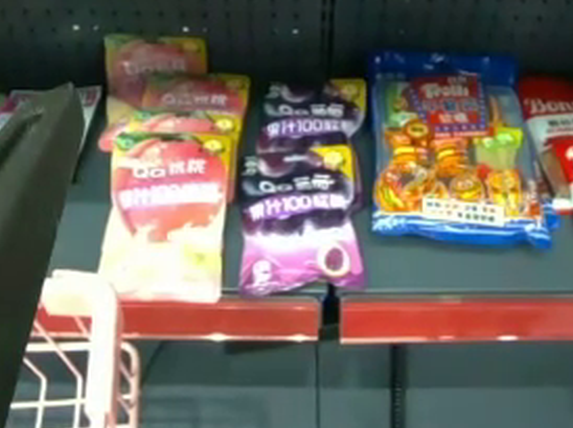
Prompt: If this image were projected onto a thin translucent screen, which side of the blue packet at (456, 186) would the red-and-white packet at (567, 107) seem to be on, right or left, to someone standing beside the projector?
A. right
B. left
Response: A

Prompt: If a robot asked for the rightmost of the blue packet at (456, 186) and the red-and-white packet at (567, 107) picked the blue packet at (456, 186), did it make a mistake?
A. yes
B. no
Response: A

